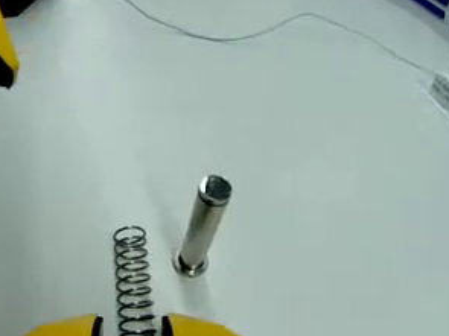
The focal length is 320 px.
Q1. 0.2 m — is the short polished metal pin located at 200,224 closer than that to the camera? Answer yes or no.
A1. Yes.

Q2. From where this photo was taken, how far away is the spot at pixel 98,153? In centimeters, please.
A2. In this image, the depth of the spot at pixel 98,153 is roughly 18.2 cm.

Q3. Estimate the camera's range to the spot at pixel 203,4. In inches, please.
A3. The distance from the camera to the spot at pixel 203,4 is 15.8 in.

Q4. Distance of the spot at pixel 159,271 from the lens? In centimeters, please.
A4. In camera coordinates, the spot at pixel 159,271 has a depth of 14.2 cm.

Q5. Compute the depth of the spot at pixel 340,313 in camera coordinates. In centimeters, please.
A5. The spot at pixel 340,313 has a depth from the camera of 14.6 cm.

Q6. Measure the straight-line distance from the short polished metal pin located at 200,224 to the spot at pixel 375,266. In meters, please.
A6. The straight-line distance between the short polished metal pin located at 200,224 and the spot at pixel 375,266 is 0.121 m.

